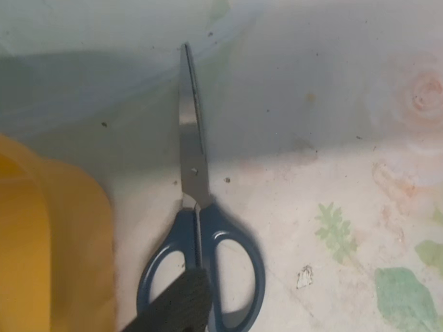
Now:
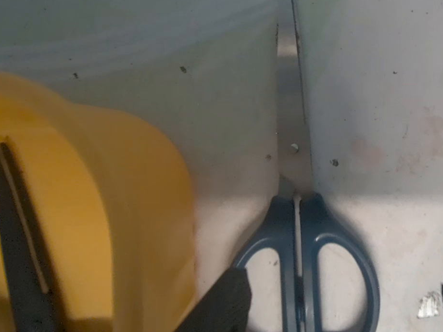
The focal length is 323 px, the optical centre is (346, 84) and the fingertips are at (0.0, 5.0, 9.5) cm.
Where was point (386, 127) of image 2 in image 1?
[264, 149]
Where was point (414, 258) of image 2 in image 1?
[291, 242]
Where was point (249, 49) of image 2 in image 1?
[157, 104]
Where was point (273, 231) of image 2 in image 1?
[178, 237]
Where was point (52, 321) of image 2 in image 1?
out of view
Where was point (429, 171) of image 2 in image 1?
[297, 177]
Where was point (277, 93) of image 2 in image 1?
[180, 135]
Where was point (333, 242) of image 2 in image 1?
[227, 239]
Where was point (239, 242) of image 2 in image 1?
[152, 252]
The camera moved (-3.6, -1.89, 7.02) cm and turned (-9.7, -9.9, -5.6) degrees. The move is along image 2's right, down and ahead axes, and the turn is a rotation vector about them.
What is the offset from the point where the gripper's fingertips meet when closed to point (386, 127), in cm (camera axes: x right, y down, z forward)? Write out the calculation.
In image 1: (264, 149)
Lens distortion: small
Corrected for the turn = (264, 149) rotated by (9.7, 9.9, 5.6) degrees = (319, 87)
Disparity in x = 319 - 386 = -67 px
Pixels from centre = 319 - 346 = -27 px
Depth = (focal length · move right - pixels from centre · move ahead) / disparity = (323 · (-3.6) - (-27) · 7.02) / (-67) = (-1162.8 - (-189.54)) / (-67) = -973.26 / (-67) = 14.5 cm
Right of the camera = (x - centre x) · depth / focal length = (386 - 346) · 14.5 / 323 = 1.8 cm
Down from the camera = (y - centre y) · depth / focal length = (127 - 84) · 14.5 / 323 = 1.9 cm
From the fingertips = (right, down, depth) - fingertips = (1.8, 1.9, 14.5) - (0.0, 5.0, 9.5) = (1.8, -3.1, 5.0) cm
Would closing now pinch that exact spot? no
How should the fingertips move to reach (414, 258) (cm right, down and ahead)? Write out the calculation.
In image 1: (291, 242)
Lens distortion: small
Corrected for the turn = (291, 242) rotated by (9.7, 9.9, 5.6) degrees = (338, 174)
Disparity in y = 174 - 258 = -84 px
Pixels from centre = 174 - 84 = 90 px
Depth = (focal length · move down - pixels from centre · move ahead) / disparity = (323 · (-1.89) - 90 · 7.02) / (-84) = (-610.47 - 631.8) / (-84) = -1242.27 / (-84) = 14.8 cm
Right of the camera ≈ 3.1 cm
Down from the camera ≈ 7.4 cm
From the fingertips = (right, down, depth) - fingertips = (3.1, 7.4, 14.8) - (0.0, 5.0, 9.5) = (3.1, 2.4, 5.3) cm
Would closing now pinch that exact spot? no
